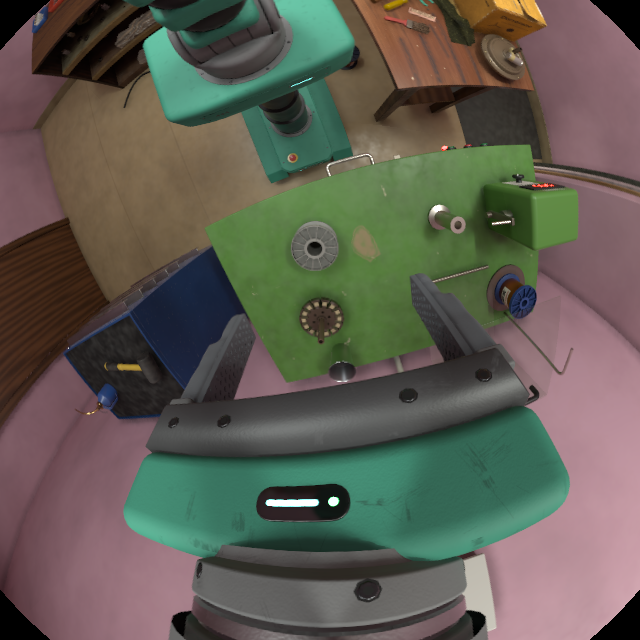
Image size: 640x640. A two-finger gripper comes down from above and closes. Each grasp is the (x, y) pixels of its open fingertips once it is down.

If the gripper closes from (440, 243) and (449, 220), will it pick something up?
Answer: No

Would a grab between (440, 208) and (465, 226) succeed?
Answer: Yes

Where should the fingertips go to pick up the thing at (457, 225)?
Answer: [[445, 233], [454, 210]]

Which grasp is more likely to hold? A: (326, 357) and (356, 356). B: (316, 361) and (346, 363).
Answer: A

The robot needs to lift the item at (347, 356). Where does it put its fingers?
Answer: [[327, 359], [355, 354]]

